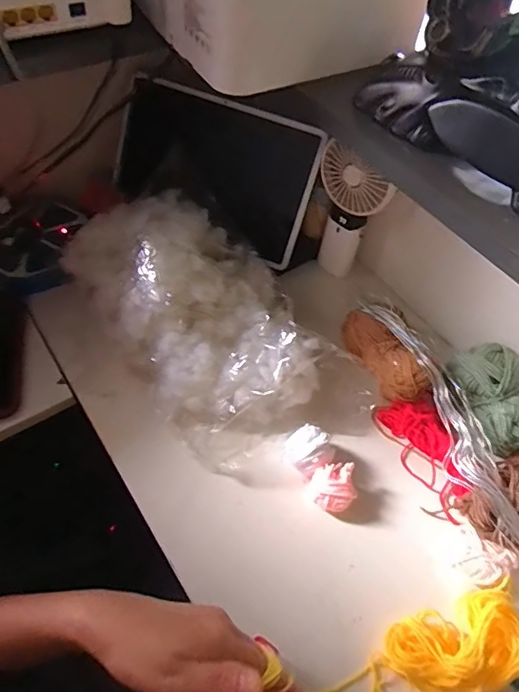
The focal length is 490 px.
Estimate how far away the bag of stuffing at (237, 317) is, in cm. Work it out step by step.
Edge pixels: (120, 204), (333, 433)
Physical span ≈ 31.7 cm
Span in pixels = √((333 - 120)² + (433 - 204)²) = 313 px
Depth = focal length · physical span / span in pixels = 490 · 31.7 / 313 = 49.6 cm
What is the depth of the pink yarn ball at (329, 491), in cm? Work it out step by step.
Edge pixels: (333, 463), (333, 514)
Physical span ≈ 4.8 cm
Span in pixels = 514 - 463 = 51 px
Depth = focal length · physical span / span in pixels = 490 · 4.8 / 51 = 46.1 cm
